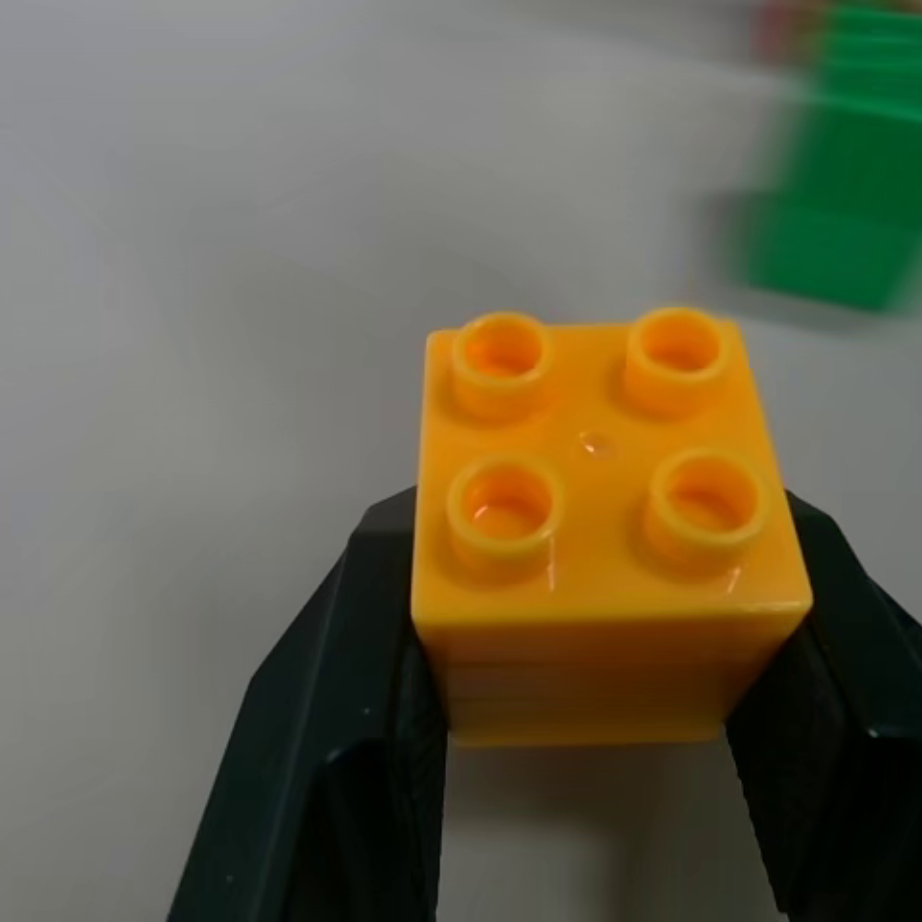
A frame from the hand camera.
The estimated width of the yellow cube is 3.4cm.
